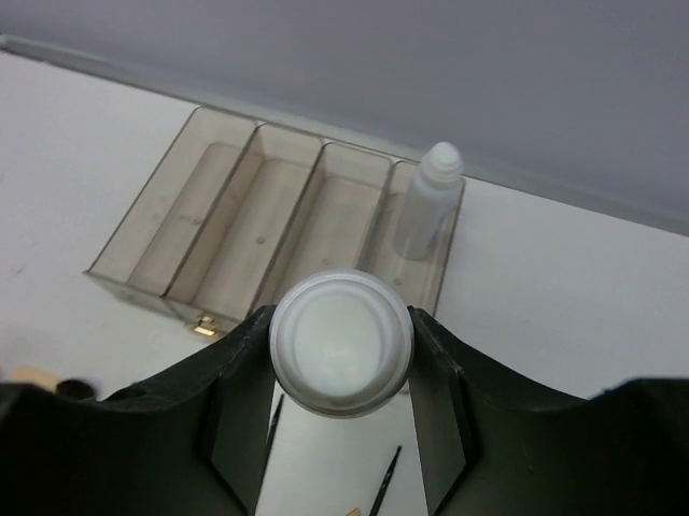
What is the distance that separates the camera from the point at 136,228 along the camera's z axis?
44.0 centimetres

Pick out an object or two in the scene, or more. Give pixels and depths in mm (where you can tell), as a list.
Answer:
- clear smoky box [215, 215]
- round white bottle [342, 341]: 107 mm

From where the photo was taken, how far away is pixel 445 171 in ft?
1.129

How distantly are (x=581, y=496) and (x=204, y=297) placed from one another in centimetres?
43.6

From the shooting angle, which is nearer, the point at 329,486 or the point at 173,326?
the point at 329,486

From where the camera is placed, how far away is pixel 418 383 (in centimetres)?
11.6

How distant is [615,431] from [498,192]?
521 millimetres

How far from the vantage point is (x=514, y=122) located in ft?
1.604

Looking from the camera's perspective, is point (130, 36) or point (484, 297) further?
point (130, 36)

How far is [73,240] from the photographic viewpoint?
1.542 feet

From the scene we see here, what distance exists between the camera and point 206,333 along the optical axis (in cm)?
41.4

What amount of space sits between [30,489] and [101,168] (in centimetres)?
56.2

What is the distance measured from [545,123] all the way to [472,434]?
492 mm

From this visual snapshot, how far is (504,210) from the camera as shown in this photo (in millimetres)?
507

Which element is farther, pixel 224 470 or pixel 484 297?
pixel 484 297

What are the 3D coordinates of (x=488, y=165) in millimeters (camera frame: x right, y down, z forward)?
(194, -121, 557)

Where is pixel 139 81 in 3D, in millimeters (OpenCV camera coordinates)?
(-285, -249, 595)

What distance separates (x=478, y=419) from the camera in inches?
2.51
